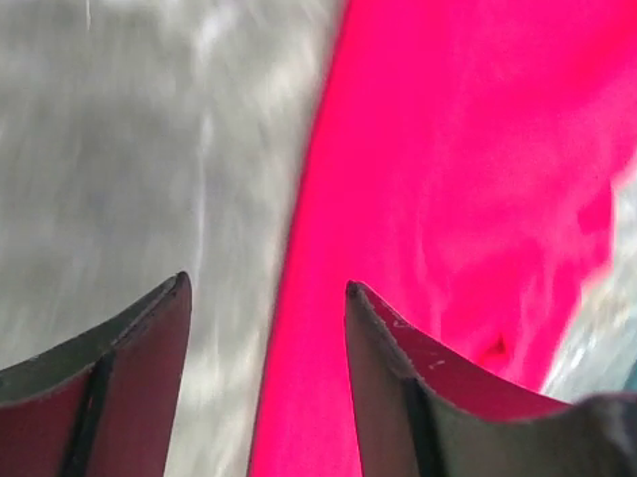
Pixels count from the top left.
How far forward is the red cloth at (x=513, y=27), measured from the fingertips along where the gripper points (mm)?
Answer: 135
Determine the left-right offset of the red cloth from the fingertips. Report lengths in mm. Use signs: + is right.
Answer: 103
